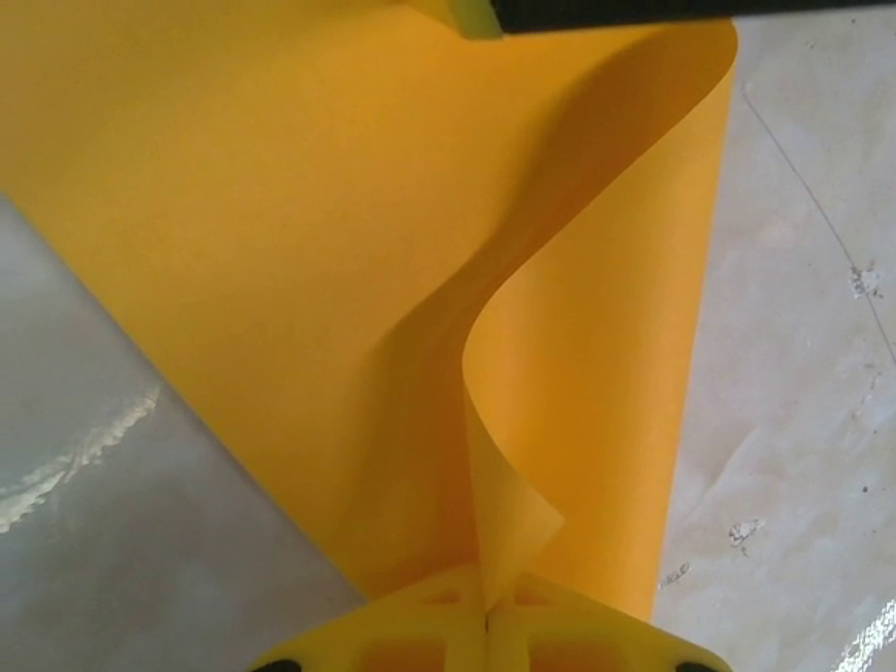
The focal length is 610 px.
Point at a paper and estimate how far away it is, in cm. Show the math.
Position in the image: (399, 246)
Opposite edges: (84, 283), (694, 320)
Size in the image = sqrt((694 - 84)^2 + (320 - 283)^2) = 611 px
Real size: about 9.0 cm
Distance = focal length * real size / size in the image = 610 * 9.0 / 611 = 9.0 cm
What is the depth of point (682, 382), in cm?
10.3
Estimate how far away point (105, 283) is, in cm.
7.8
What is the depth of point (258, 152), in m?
0.082
